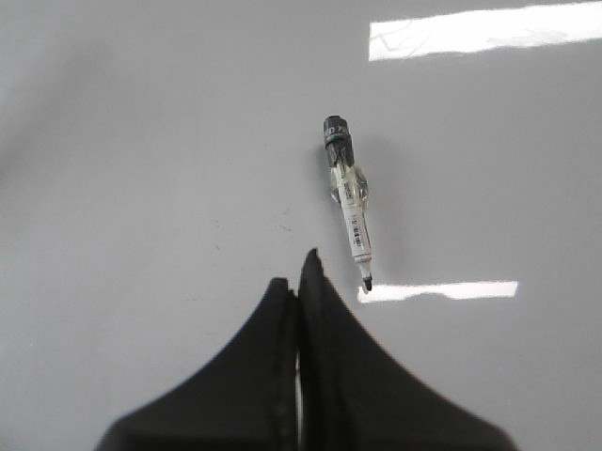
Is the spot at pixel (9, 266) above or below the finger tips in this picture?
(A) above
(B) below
A
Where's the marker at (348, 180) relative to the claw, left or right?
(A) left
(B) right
B
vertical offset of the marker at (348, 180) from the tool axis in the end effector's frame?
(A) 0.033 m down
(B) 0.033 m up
A
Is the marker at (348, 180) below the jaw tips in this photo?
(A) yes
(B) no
B
